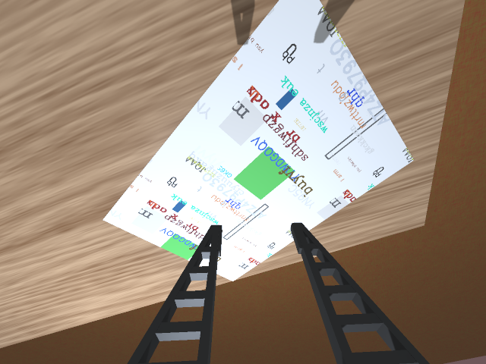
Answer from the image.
In this image, how far are the gripper's fingertips from the sheet of paper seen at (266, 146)? Report lengths in mm. Reply in plain English.
Answer: The sheet of paper lies roughly 105 millimeters from the fingertips.
Would the gripper have to move left or right to meet pixel (281, 217)? Reply in plain English.
Answer: To bring the tool in line with pixel (281, 217), nudge it right.
Side offset from my fingertips to pixel (342, 214)? Report lengths in mm. Reply in plain English.
Answer: To line the gripper up with pixel (342, 214), it needs to move 127 millimeters right.
How far in front of the tool tip does pixel (281, 217) sit along the gripper's pointing direction, ignoring sideways offset? Report lengths in mm. Reply in plain English.
Answer: Moving straight along its axis, the tool tip reaches the level of pixel (281, 217) after 104 millimeters.
Does aligning the hand with pixel (330, 27) involve moving right? Return a boolean.
Answer: true
Compute the depth of pixel (330, 27) in camera coordinates. Report lengths in mm. Reply in plain English.
Answer: The distance from the camera to pixel (330, 27) is 153 millimeters.
